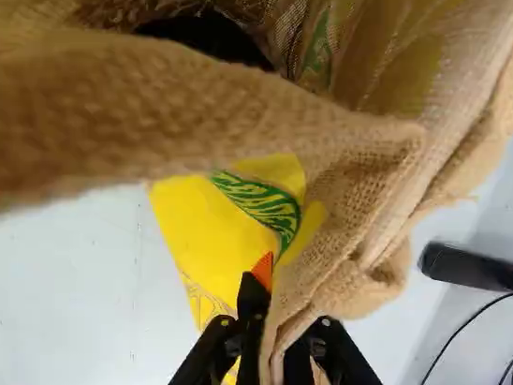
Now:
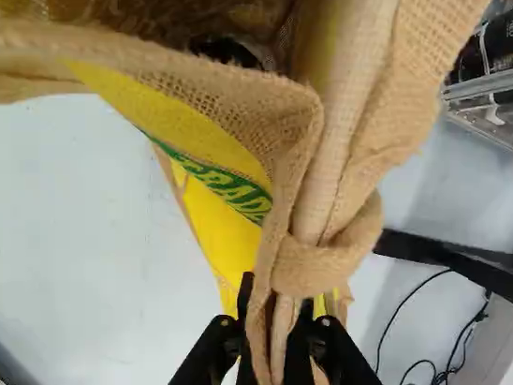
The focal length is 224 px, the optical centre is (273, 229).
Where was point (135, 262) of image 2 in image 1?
[122, 295]
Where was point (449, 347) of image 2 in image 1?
[496, 379]
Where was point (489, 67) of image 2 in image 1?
out of view
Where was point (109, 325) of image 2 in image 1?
[91, 372]
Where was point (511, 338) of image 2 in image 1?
out of view
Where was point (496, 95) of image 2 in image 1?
out of view
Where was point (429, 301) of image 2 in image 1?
[483, 330]
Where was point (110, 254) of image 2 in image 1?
[88, 285]
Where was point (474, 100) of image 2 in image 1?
out of view
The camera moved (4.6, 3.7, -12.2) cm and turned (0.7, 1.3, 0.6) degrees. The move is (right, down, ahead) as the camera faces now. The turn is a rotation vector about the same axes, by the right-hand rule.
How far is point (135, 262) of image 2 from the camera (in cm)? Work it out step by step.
Match in image 1: (122, 295)
Lens distortion: small
Corrected for the turn = (122, 295) rotated by (-0.7, -1.3, -0.6) degrees = (115, 301)
Disparity in y = 301 - 262 = 39 px
Pixels from centre = 301 - 229 = 72 px
Depth = (focal length * move down - pixels from centre * move ahead) / disparity = (224 * 3.7 - 72 * (-12.2)) / 39 = (828.8 - (-878.4)) / 39 = 1707.2 / 39 = 43.8 cm
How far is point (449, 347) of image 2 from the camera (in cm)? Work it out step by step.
Match in image 1: (496, 379)
Lens distortion: too large to triangulate
Depth ≈ 80.7 cm
